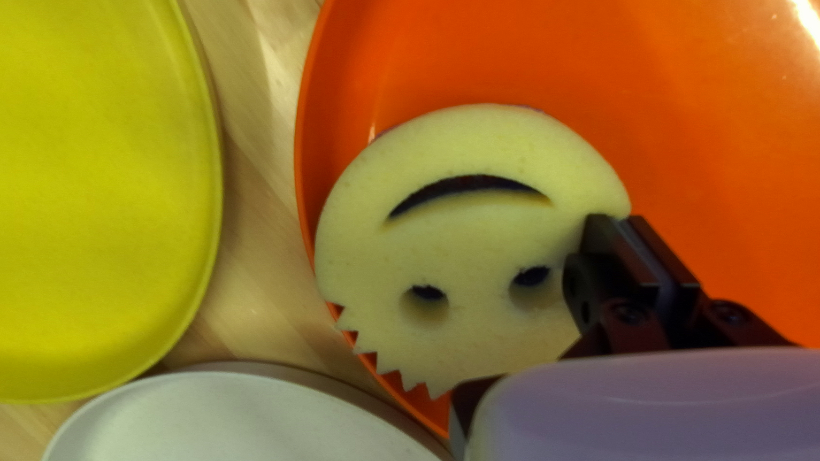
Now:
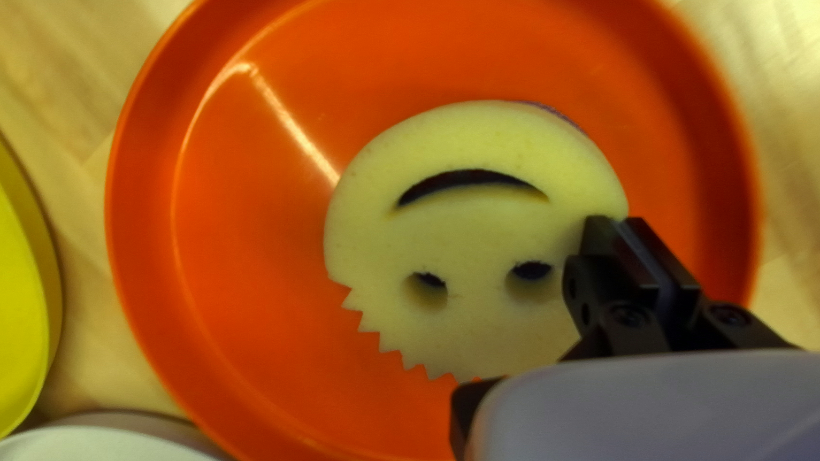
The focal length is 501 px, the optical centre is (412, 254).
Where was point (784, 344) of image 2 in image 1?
on the gripper
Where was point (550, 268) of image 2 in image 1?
moved
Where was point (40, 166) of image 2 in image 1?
[226, 51]
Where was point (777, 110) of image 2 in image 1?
out of view
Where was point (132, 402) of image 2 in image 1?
[269, 353]
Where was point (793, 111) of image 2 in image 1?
out of view
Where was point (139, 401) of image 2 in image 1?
[278, 353]
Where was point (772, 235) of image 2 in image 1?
out of view
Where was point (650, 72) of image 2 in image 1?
out of view
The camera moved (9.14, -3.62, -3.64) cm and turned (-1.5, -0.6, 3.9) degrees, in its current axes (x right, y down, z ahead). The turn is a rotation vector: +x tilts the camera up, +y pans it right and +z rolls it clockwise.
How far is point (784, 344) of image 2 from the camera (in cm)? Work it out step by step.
Same point in image 1: it moves with the camera, so can't triangulate
Depth: about 10.1 cm
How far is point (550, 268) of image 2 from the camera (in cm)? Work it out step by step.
Same point in image 1: it moved, so can't triangulate
Depth: about 17.0 cm
